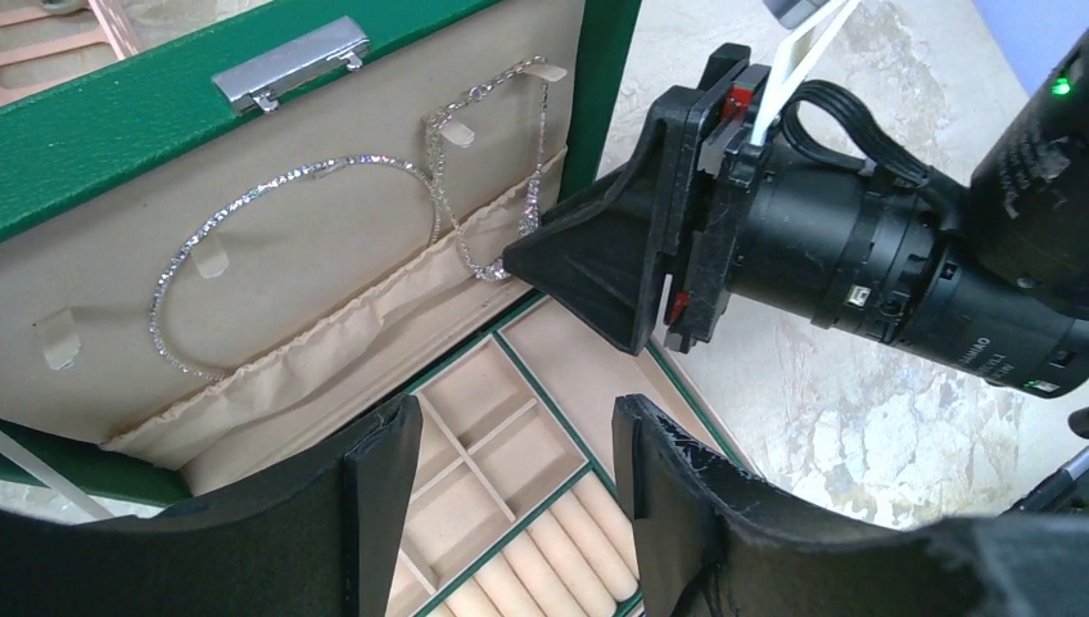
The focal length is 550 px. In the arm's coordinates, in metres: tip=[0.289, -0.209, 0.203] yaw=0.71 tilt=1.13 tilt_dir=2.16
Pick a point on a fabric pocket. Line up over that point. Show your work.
Fabric pocket: pixel (294, 365)
Going straight down, the gripper lands at: (464, 439)
Error right in the image ≈ -0.076 m
Error up in the image ≈ 0.024 m
Image right, in the arm's axes = (cos(yaw), sin(yaw)) = (cos(0.71), sin(0.71)) = (0.758, 0.652)
Image up, in the arm's axes = (-sin(yaw), cos(yaw)) = (-0.652, 0.758)
Move = error right * image right + error up * image up = -0.076 * (0.758, 0.652) + 0.024 * (-0.652, 0.758) = (-0.073, -0.031) m
New position = tip + move = (0.289, -0.209) + (-0.073, -0.031) = (0.216, -0.240) m
Length of the move = sqrt((-0.073)^2 + (-0.031)^2) = 0.079 m
Already lined up (within 0.02 m)? 0.079 >= 0.02, so no
